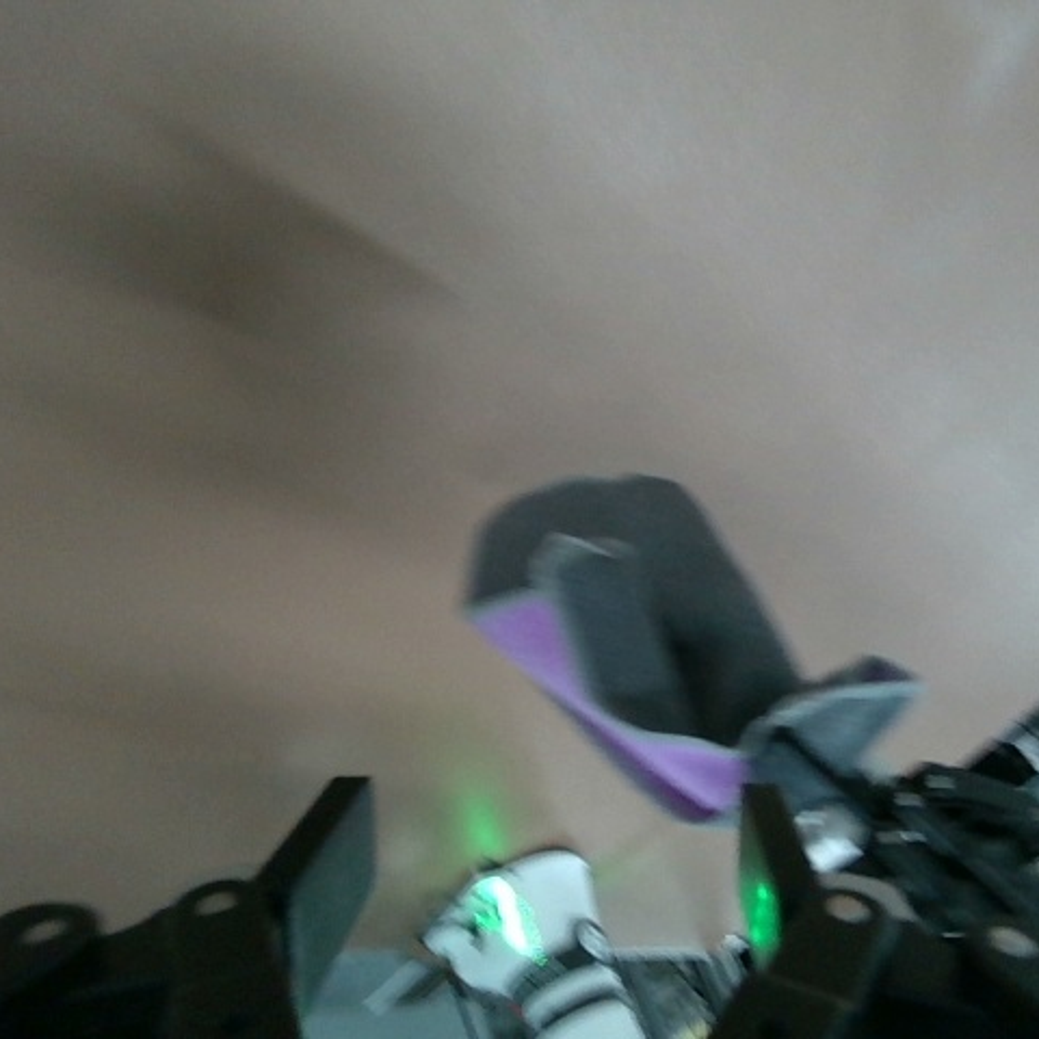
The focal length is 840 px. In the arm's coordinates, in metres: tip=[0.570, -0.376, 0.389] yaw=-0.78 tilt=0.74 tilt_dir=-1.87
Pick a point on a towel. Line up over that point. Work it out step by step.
Towel: pixel (624, 596)
Where the gripper would land: (290, 189)
Error right in the picture: about 0.067 m
Error up in the picture: about -0.070 m
Picture right, in the arm's axes = (cos(yaw), sin(yaw)) = (cos(-0.78), sin(-0.78)) = (0.711, -0.703)
Picture up, in the arm's axes = (-sin(yaw), cos(yaw)) = (0.703, 0.711)
Move = error right * picture right + error up * picture up = 0.067 * (0.711, -0.703) + (-0.070) * (0.703, 0.711) = (-0.002, -0.097) m
New position = tip + move = (0.570, -0.376) + (-0.002, -0.097) = (0.568, -0.473) m
Distance to move = sqrt((-0.002)^2 + (-0.097)^2) = 0.097 m
Lined up to begin with (within 0.02 m)? 0.097 >= 0.02, so no
